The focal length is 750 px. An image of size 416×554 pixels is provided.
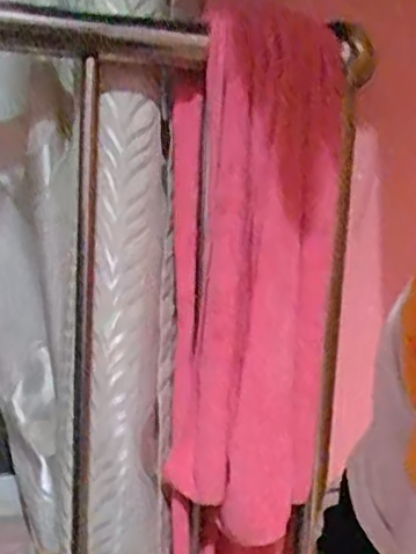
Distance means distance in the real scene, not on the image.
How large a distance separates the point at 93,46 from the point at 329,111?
263mm

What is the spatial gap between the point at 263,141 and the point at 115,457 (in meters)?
0.359

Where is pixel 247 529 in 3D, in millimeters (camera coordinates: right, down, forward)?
(41, 258, 751)

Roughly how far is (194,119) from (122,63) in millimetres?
93

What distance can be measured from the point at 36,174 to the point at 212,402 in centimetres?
29.5

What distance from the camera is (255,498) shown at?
0.754 meters

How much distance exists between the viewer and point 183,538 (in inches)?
31.85

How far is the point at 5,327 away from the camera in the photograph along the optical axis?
0.894 m

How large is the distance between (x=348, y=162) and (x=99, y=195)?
282 millimetres

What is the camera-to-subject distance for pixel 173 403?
0.792m

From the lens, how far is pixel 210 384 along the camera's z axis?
0.754 m

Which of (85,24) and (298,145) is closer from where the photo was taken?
(85,24)

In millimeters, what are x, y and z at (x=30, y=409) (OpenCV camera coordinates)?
(-204, 153, 848)

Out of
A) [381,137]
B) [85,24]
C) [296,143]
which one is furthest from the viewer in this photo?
[381,137]

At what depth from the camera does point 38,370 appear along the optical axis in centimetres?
85.5

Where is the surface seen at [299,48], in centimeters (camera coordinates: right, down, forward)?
(9.7, -24.3, 81.8)

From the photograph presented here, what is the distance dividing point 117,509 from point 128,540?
0.125ft

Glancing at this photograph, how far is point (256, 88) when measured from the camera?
30.71 inches

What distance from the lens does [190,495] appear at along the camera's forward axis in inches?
30.44

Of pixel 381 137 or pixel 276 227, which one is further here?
pixel 381 137

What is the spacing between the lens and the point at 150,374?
782 millimetres

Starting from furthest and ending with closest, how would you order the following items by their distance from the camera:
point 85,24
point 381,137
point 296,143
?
point 381,137
point 296,143
point 85,24
